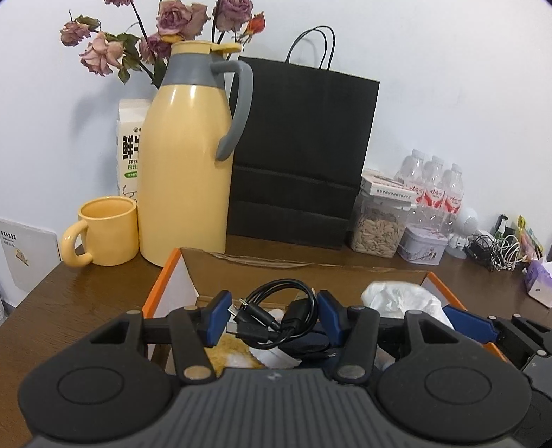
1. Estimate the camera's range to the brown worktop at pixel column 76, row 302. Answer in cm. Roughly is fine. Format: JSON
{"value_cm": 24}
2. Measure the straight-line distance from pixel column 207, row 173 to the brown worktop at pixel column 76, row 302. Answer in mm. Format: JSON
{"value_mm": 239}
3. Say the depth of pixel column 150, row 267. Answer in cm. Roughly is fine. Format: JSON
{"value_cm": 35}
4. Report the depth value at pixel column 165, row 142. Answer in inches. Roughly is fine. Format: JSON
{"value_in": 11}
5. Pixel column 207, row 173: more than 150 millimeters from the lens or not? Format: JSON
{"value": true}
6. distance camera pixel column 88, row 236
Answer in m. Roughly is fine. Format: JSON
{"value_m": 0.30}
